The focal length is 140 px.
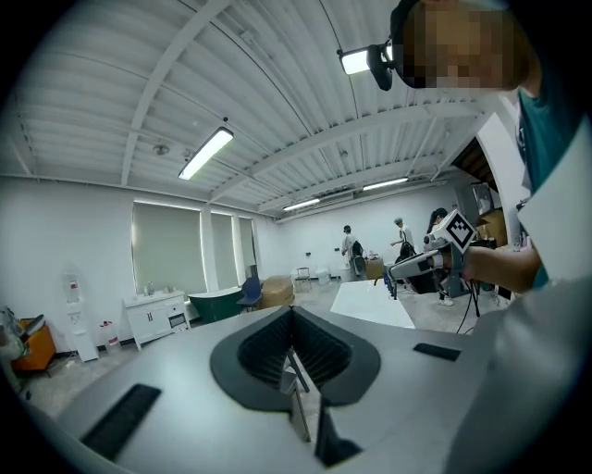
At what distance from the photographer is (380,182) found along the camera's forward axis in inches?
124.93

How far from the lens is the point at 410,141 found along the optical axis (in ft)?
6.431

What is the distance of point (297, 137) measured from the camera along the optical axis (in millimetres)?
1911

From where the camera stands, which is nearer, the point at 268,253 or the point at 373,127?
the point at 373,127

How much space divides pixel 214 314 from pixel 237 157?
9.794 feet

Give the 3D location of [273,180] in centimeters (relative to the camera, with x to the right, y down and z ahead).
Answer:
(-49.7, -134.5, 318.9)

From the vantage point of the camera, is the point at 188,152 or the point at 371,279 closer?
the point at 188,152

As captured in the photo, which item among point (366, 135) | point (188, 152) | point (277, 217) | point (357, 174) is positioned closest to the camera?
point (188, 152)

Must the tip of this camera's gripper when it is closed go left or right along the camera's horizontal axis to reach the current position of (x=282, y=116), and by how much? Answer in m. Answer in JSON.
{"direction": "left", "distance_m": 0.156}

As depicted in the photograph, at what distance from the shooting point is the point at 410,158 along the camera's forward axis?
2583mm

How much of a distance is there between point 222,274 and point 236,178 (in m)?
2.543

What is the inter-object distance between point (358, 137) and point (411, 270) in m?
2.653

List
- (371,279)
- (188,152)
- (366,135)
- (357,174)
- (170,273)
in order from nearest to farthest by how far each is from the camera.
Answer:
(188,152), (366,135), (170,273), (357,174), (371,279)

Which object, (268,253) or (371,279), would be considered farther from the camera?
(268,253)

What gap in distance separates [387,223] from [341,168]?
2.575 m

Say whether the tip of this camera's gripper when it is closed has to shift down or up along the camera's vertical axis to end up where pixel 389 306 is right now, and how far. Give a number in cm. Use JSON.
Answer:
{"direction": "down", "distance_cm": 68.1}

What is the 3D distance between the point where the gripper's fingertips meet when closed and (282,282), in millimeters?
3343

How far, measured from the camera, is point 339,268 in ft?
16.086

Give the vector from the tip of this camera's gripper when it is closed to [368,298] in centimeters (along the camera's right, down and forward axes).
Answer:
(92.3, 72.9, 142.7)

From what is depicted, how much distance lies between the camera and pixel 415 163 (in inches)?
97.24

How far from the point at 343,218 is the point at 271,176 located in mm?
3051

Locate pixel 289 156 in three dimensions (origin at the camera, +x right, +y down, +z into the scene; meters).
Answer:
(-0.081, -1.281, 2.075)

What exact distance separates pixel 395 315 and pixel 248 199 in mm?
4291

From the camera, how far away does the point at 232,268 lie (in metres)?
3.871

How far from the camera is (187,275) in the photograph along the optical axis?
265.2 cm

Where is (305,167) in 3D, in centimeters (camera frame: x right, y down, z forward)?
(25.1, -149.0, 282.1)

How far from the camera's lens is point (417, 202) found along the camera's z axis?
365.1 centimetres
